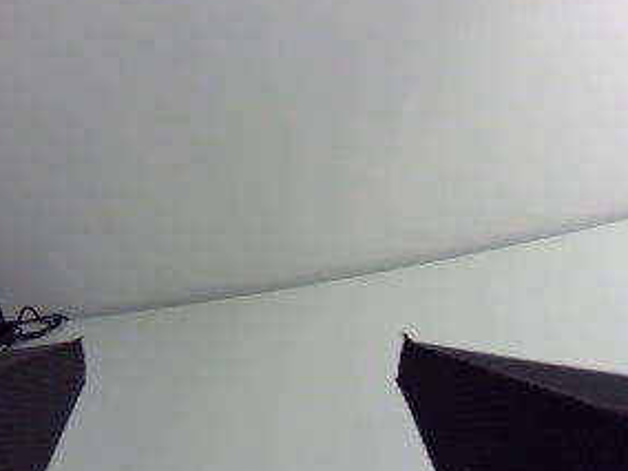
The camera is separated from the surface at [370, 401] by 44.0 centimetres.
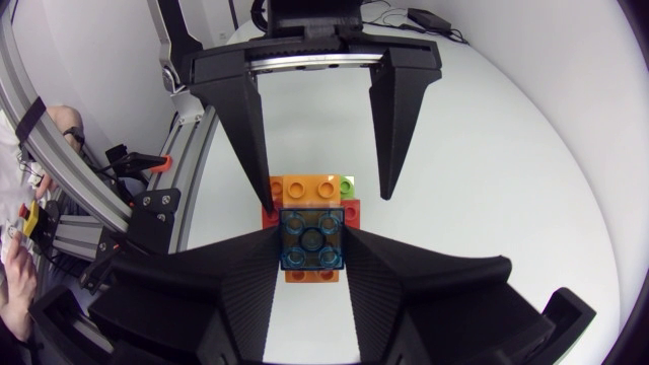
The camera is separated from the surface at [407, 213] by 28.4 centimetres.
